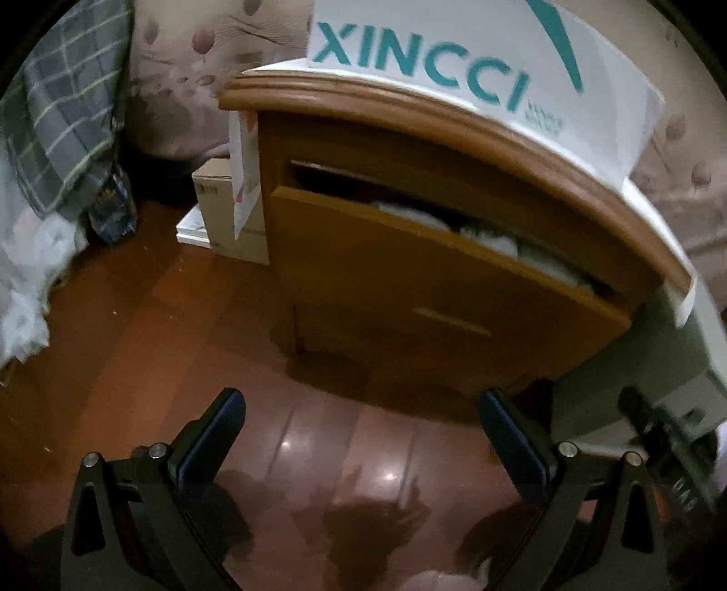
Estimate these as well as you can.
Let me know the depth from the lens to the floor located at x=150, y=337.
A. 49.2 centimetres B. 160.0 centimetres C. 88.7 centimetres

A

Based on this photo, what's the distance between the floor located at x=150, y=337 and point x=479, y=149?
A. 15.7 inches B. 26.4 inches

B

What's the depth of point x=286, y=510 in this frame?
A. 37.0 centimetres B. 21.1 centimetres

A

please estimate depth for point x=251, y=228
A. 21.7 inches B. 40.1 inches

A

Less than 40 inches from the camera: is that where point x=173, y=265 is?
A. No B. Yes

B

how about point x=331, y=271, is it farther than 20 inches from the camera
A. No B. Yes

A

